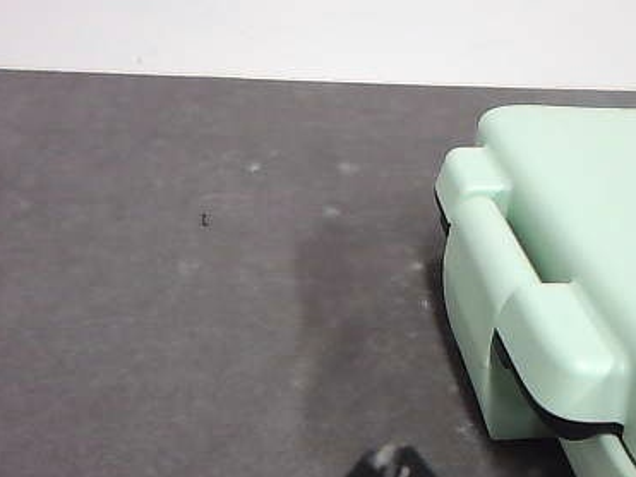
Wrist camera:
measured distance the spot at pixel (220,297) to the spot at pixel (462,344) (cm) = 12.8
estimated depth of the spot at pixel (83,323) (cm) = 37.1
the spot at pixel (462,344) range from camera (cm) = 32.9
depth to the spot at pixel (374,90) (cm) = 69.7
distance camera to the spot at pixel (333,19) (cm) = 69.4
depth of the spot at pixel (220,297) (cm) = 39.2
